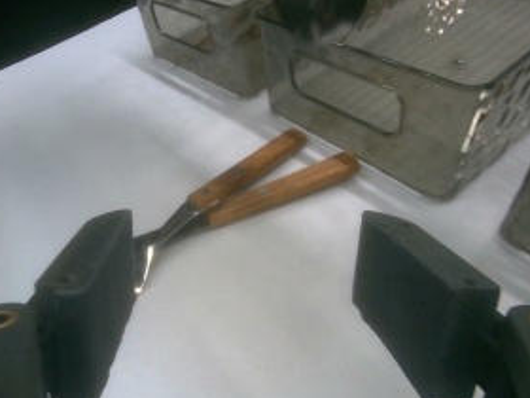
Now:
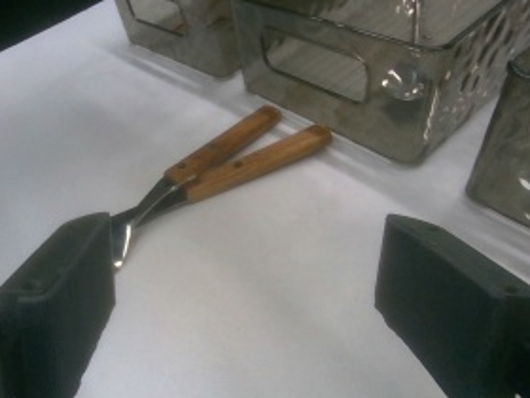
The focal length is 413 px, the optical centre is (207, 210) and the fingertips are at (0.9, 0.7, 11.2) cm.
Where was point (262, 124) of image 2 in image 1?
[287, 148]
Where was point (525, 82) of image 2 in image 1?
out of view
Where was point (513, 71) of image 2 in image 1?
out of view
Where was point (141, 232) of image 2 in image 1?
[161, 256]
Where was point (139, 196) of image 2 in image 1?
[161, 219]
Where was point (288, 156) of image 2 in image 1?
[314, 184]
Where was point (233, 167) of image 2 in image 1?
[257, 193]
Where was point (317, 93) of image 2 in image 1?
[345, 120]
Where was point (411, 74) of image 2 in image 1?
[448, 110]
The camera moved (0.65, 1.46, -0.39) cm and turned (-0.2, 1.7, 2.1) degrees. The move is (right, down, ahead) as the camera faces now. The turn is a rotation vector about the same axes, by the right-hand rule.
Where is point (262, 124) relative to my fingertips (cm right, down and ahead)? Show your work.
Same point in image 1: (287, 148)
Lens distortion: small
With the camera's turn undone = (287, 148) rotated by (0.2, -1.7, -2.1) degrees = (272, 144)
Disparity in y = 144 - 124 = 20 px
Pixels from centre = 144 - 210 = -66 px
Depth = (focal length * move down - pixels from centre * move ahead) / disparity = (413 * 1.46 - (-66) * (-0.39)) / 20 = (602.98 - 25.74) / 20 = 577.24 / 20 = 28.9 cm
Right of the camera = (x - centre x) * depth / focal length = (262 - 207) * 28.9 / 413 = 3.8 cm
Down from the camera = (y - centre y) * depth / focal length = (124 - 210) * 28.9 / 413 = -6.0 cm
From the fingertips = (right, down, depth) - fingertips = (3.8, -6.0, 28.9) - (0.9, 0.7, 11.2) = (2.9, -6.7, 17.7) cm
Would closing now pinch that exact spot? no
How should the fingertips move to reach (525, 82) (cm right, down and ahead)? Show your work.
Same point in image 1: out of view, so can't triangulate
Depth by eye ~ 16.3 cm
Right of the camera ~ 12.7 cm
Down from the camera ~ -5.1 cm
From the fingertips = (right, down, depth) - fingertips = (12.7, -5.1, 16.3) - (0.9, 0.7, 11.2) = (11.8, -5.8, 5.1) cm
Would closing now pinch that exact spot? no
